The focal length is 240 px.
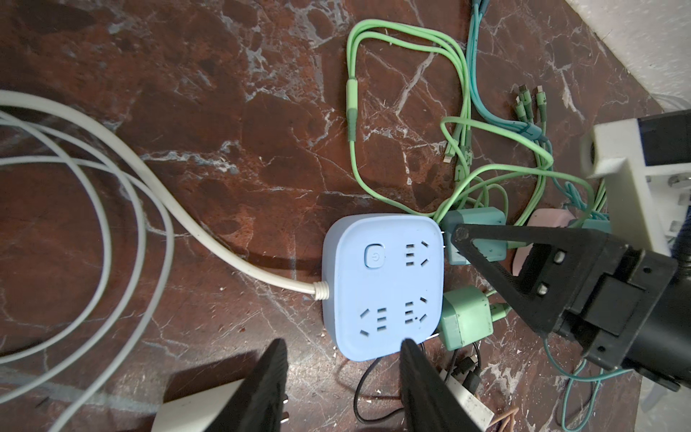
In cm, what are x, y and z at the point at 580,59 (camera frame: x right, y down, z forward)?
(32.0, -19.6, 32.6)

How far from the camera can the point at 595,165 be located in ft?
0.550

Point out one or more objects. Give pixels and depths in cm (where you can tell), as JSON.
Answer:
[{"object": "thick white cord", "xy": [186, 220]}, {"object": "blue socket", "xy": [381, 284], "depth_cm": 17.4}, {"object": "teal plug", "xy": [491, 251], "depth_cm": 19.3}, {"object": "green plug", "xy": [465, 320], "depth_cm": 21.3}]

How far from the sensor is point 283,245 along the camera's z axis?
0.571 ft

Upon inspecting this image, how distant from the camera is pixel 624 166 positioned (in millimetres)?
155

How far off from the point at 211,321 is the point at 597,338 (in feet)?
0.745

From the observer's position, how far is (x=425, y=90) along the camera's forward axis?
0.220 meters

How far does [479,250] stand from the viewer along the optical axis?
0.640 feet

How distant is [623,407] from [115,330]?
0.790 meters

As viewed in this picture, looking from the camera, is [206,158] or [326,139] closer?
[206,158]

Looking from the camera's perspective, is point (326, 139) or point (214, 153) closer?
point (214, 153)

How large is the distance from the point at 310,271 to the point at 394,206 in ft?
0.294

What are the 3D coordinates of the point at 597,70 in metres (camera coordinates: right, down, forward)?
(0.366, -0.194, 0.348)

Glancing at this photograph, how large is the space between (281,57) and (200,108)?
63 mm

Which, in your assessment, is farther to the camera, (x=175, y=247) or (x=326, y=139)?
(x=326, y=139)

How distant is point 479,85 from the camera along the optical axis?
9.80 inches

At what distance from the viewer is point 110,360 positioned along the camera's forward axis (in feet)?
0.451

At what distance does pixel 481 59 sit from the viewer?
0.811 ft
